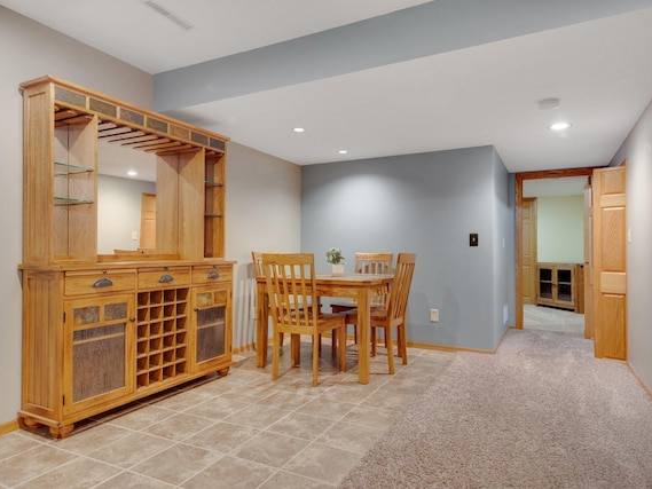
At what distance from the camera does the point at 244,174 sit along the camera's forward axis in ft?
15.0

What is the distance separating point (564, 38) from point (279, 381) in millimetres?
2892

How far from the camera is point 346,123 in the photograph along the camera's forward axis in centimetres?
376

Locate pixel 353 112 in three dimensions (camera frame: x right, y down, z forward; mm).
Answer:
(217, -1042, 3494)

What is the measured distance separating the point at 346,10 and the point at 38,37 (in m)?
1.86

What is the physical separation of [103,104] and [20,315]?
4.38 ft

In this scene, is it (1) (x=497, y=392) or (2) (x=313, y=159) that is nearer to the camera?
(1) (x=497, y=392)

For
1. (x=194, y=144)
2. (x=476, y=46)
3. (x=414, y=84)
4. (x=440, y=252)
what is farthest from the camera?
(x=440, y=252)

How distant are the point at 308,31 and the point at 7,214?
2.08 m

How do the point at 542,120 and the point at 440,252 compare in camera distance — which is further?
the point at 440,252

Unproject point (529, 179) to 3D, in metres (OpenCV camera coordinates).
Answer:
(2.68, -0.86, 5.82)

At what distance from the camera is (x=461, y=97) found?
3.11 m

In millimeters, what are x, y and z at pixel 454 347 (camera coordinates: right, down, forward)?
(1333, 1072, 4595)

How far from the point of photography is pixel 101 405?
2.56 meters

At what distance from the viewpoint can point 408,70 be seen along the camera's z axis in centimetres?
266

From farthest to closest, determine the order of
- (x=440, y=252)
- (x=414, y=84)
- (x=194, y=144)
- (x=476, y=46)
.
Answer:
1. (x=440, y=252)
2. (x=194, y=144)
3. (x=414, y=84)
4. (x=476, y=46)

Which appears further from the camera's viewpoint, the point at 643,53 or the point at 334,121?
the point at 334,121

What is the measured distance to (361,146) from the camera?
15.0ft

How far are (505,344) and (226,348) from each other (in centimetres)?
313

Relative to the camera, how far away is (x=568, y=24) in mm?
2133

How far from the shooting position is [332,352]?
4.23 m

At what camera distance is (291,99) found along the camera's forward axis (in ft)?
10.4

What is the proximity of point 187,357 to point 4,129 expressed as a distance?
1819 millimetres
